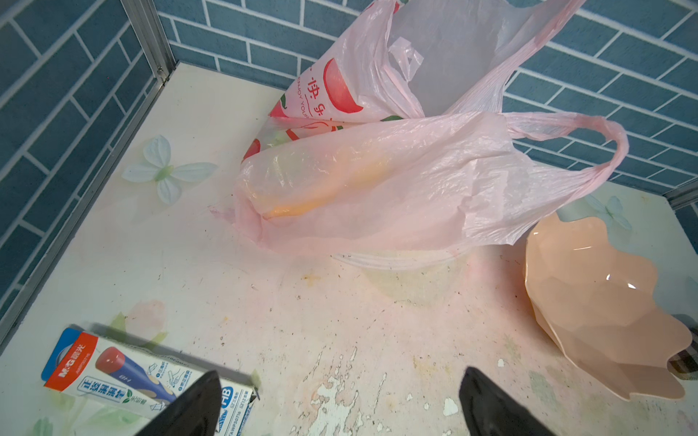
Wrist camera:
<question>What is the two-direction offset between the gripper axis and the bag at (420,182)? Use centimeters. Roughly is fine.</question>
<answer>7 right and 2 up</answer>
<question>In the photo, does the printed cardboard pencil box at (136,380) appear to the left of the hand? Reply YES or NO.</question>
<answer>YES</answer>
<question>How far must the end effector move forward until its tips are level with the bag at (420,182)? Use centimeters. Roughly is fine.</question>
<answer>16</answer>
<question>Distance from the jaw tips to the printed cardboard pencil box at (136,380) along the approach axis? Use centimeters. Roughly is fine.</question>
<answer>9</answer>
